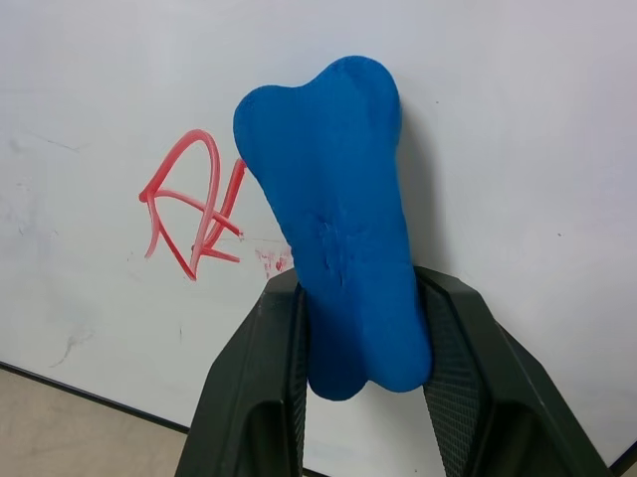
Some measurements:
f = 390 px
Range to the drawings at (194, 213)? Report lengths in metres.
0.123 m
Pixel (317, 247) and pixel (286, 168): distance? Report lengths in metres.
0.018 m
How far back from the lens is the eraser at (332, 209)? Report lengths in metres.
0.082 m
